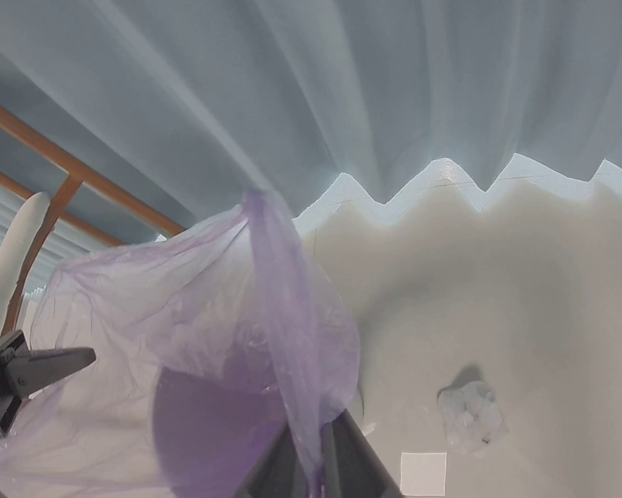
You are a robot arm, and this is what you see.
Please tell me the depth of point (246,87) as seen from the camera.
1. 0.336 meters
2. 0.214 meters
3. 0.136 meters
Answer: 1
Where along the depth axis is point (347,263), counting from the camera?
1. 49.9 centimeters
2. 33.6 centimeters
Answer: 1
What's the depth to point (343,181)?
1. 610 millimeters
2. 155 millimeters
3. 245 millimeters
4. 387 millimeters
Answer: 1
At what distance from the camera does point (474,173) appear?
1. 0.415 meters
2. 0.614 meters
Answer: 1
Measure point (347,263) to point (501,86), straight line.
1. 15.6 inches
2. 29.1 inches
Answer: 1
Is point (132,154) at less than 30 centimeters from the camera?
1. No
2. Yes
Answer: 1
